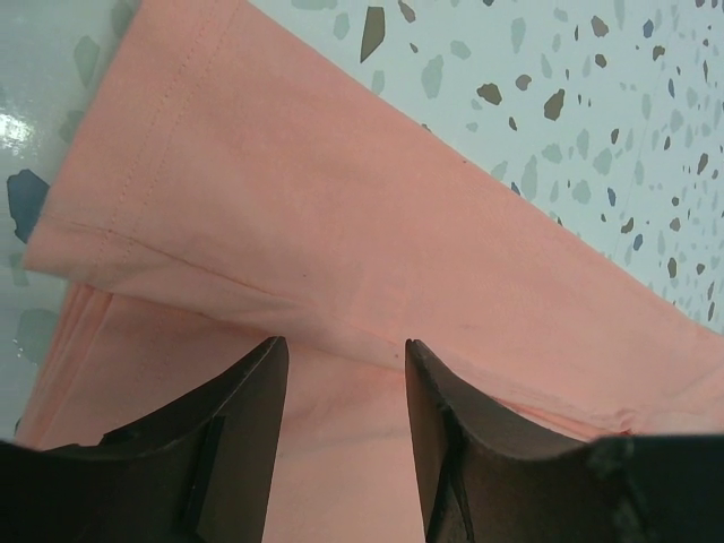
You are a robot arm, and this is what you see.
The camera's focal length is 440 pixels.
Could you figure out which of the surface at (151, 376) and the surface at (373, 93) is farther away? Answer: the surface at (373, 93)
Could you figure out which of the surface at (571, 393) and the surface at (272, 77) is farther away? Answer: the surface at (571, 393)
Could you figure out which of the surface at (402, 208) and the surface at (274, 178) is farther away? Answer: the surface at (402, 208)
